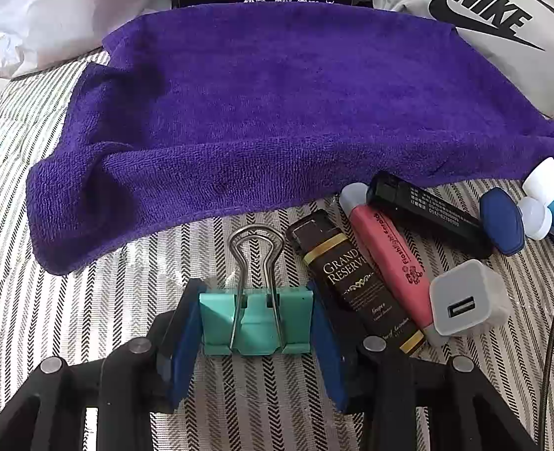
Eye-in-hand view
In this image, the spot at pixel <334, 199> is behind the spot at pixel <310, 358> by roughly 43 mm.
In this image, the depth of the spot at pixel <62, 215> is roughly 98 mm.
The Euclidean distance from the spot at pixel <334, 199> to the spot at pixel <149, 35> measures 210 mm.
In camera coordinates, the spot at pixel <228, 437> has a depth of 94 mm.
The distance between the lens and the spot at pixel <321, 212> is 142 mm.
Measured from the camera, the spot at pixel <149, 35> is 209 mm away.
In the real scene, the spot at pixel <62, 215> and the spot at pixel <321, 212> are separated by 113 mm, point to point.
